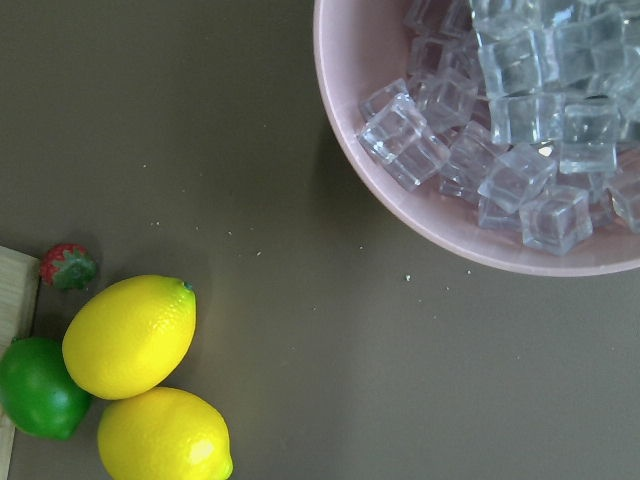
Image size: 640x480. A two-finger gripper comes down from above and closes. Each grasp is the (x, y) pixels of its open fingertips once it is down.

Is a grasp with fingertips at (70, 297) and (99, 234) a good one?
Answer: Yes

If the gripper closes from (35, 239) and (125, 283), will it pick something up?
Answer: No

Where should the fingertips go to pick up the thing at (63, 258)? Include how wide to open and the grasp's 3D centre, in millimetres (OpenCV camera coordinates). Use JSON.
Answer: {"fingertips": [[70, 295], [84, 229]], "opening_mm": 50, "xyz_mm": [-170, 17, 323]}

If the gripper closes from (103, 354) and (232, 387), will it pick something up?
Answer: No

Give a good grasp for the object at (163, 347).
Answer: [[102, 272], [173, 393]]

